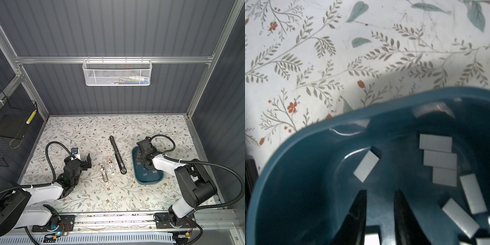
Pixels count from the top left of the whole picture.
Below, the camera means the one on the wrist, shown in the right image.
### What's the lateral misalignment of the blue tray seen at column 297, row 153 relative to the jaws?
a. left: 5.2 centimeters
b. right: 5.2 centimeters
a

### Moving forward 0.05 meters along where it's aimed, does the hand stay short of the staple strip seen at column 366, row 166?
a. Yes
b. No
b

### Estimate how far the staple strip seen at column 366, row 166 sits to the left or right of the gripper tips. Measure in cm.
Left: 1.2 centimeters.

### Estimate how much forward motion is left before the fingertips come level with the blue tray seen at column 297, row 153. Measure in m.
0.009 meters.

